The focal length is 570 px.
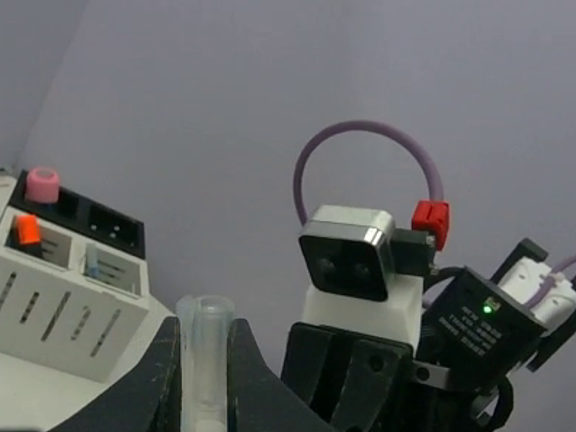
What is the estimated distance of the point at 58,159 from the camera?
1.031 m

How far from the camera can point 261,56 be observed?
88.9cm

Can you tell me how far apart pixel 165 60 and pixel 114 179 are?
22.5 centimetres

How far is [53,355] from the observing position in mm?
647

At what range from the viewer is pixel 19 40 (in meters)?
0.894

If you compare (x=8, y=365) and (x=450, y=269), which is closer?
(x=450, y=269)

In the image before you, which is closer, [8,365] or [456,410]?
[456,410]

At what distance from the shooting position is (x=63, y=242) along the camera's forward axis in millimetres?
675

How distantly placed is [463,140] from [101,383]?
0.580 m

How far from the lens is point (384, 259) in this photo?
261mm

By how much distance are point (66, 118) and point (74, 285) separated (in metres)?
0.509

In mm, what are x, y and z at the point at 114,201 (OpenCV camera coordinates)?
(-312, -26, 1000)

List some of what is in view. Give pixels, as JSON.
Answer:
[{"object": "clear pen cap", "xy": [207, 365]}]

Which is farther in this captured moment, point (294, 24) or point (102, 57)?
point (102, 57)

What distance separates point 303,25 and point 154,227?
408 mm

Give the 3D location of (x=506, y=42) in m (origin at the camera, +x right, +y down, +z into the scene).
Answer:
(0.282, -0.223, 0.781)

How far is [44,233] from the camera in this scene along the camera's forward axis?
667mm

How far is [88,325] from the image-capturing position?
63.9 centimetres
